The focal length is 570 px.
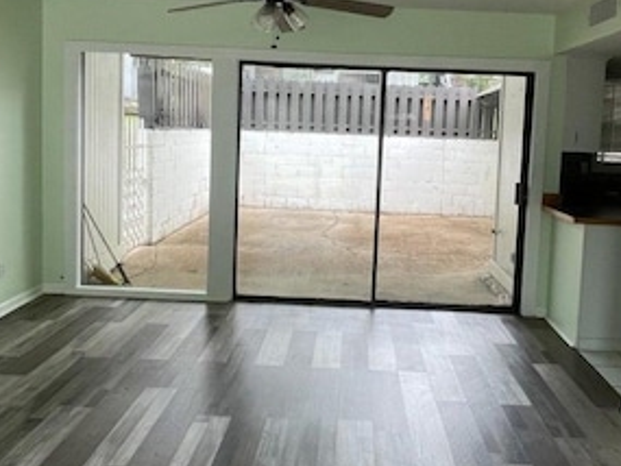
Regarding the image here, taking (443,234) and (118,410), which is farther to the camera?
(443,234)

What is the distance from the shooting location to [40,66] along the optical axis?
4.55m

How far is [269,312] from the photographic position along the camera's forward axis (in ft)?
15.1

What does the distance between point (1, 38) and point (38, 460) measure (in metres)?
2.89

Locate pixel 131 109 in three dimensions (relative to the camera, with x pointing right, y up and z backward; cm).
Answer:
(-171, 122, -556)

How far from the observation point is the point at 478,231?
6.79m

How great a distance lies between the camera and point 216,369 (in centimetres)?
356

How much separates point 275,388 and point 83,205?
101 inches

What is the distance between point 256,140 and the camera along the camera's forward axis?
5636mm

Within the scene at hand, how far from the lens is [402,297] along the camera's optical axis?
201 inches

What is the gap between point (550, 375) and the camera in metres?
3.54

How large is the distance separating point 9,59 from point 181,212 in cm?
300

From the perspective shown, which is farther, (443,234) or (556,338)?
(443,234)

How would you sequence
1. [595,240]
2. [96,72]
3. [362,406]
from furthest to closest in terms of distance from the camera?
[96,72], [595,240], [362,406]

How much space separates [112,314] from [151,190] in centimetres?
201

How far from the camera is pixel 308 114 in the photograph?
204 inches

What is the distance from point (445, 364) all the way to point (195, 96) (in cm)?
382

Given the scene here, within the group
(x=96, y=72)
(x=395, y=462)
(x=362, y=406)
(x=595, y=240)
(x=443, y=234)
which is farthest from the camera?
(x=443, y=234)

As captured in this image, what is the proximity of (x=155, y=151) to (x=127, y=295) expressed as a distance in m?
1.80

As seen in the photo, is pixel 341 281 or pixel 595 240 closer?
pixel 595 240

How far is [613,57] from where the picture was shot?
14.0ft

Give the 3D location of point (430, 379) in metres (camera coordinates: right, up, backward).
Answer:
(0.71, -0.83, -3.44)

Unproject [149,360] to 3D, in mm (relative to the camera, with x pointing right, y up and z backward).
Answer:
(-961, -742, -3684)
